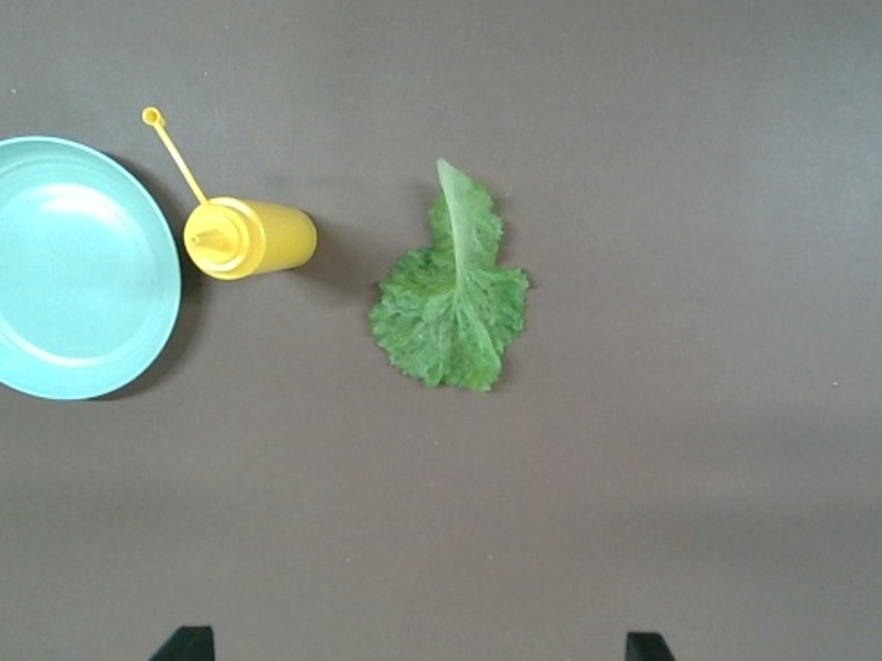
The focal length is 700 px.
Seen from the camera, is the motion left or right when the hand shifts sideways from where the yellow squeeze bottle @ 237,237 is to where the green lettuce leaf is?
right
To carry something from the green lettuce leaf over to the yellow squeeze bottle @ 237,237, which direction in the camera image does the arm travel, left or right?
left
